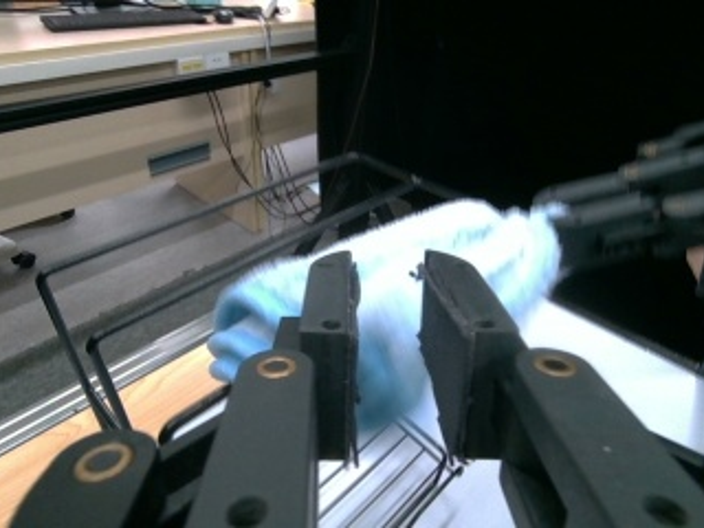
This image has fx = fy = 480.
* **pixel of the cloth:** (478, 243)
